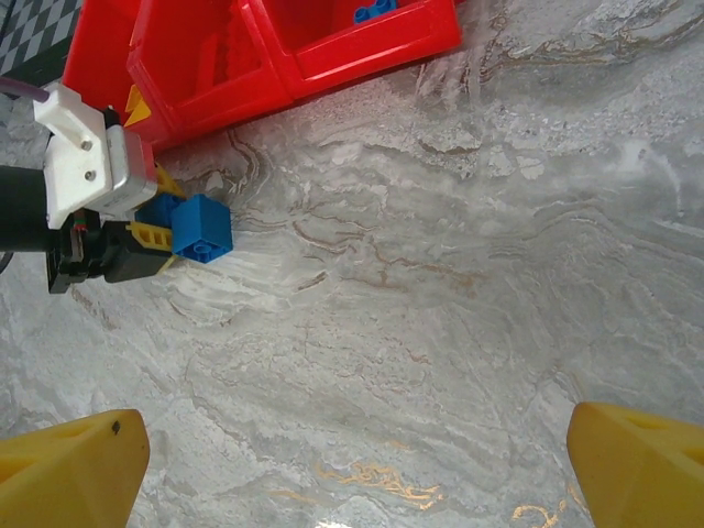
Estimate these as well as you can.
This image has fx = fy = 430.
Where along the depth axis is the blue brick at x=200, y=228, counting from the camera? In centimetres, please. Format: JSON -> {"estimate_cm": 31.0}
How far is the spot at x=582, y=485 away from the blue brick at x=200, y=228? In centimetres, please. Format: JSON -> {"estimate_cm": 28.2}
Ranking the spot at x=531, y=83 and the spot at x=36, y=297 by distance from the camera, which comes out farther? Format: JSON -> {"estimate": "spot at x=36, y=297"}
